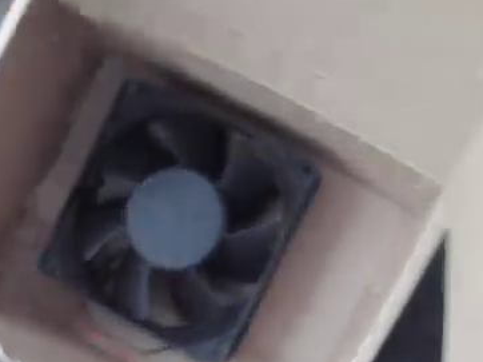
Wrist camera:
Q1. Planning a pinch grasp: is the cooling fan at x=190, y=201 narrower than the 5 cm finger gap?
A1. no

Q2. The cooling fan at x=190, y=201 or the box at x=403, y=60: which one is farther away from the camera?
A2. cooling fan

